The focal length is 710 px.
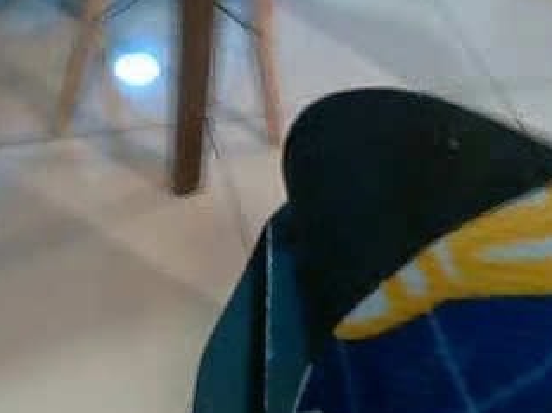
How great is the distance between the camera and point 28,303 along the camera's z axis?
93.8 cm

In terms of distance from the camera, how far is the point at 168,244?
101.4cm

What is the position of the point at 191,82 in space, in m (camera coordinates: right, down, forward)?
(-0.107, -0.158, 0.885)

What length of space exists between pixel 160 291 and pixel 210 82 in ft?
0.956

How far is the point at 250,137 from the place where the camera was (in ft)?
3.790

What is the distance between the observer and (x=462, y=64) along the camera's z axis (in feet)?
4.383

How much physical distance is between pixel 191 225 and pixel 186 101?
0.207 m

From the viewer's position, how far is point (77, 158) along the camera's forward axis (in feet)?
3.557

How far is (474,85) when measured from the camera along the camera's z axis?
130.5cm

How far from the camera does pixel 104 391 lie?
2.915 feet

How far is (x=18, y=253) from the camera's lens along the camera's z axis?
0.975 m

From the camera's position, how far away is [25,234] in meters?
0.995

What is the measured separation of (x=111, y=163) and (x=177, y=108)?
213 mm

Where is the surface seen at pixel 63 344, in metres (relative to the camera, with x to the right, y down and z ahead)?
(-0.269, 0.173, 0.915)

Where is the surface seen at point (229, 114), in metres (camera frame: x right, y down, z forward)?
(-0.078, -0.155, 1.178)

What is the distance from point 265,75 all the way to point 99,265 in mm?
377
